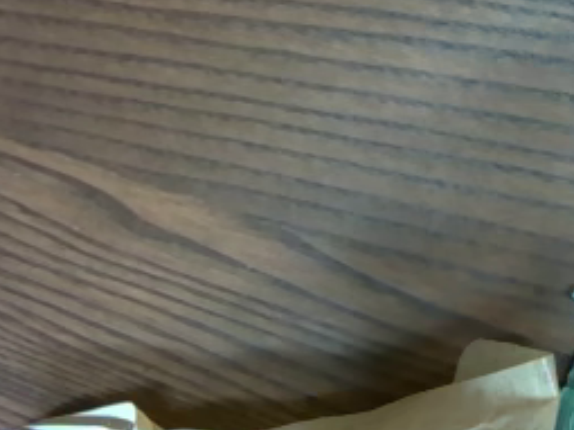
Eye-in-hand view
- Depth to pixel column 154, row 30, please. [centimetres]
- 23.1 centimetres
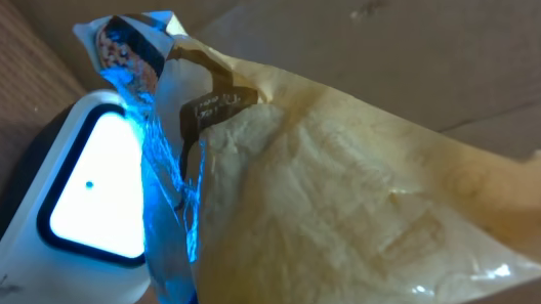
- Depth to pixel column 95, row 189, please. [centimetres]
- 17.7 centimetres
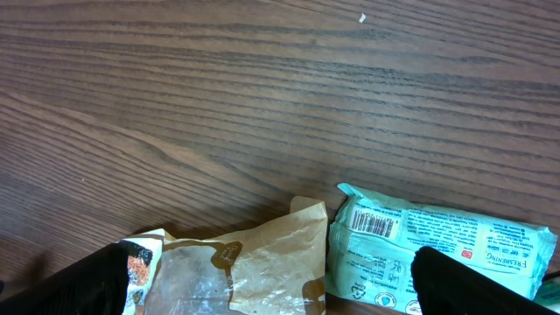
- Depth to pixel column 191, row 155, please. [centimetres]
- 22.3 centimetres
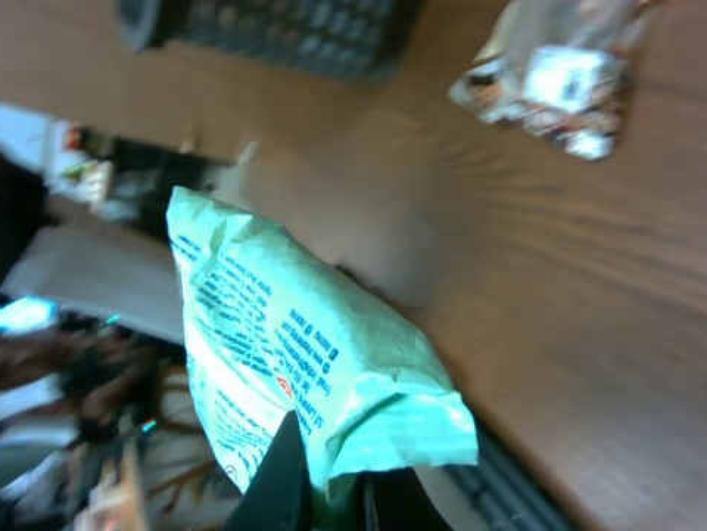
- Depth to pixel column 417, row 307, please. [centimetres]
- 50.4 centimetres
